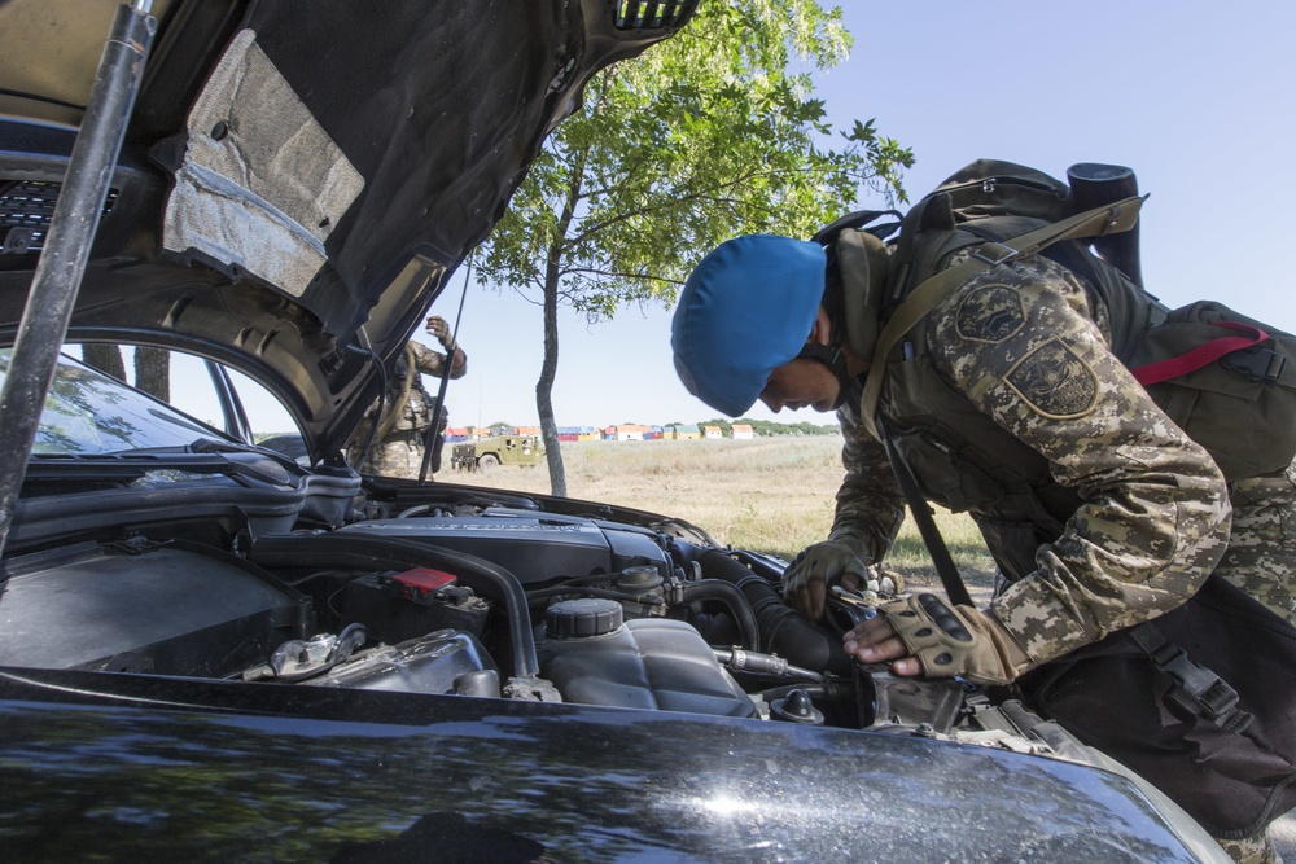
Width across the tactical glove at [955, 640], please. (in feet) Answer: Width-wise, the tactical glove at [955, 640] comes in at 0.3 ft.
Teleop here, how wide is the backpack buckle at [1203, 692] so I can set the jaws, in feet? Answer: The real-world width of the backpack buckle at [1203, 692] is close to 0.2 ft.
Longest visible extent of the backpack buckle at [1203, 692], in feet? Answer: The length of the backpack buckle at [1203, 692] is about 0.5 ft.
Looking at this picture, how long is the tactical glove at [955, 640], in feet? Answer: The maximum extent of the tactical glove at [955, 640] is roughly 0.6 ft.
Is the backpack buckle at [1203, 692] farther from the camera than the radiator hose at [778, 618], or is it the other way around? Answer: Of the backpack buckle at [1203, 692] and the radiator hose at [778, 618], the camera is farther from the radiator hose.
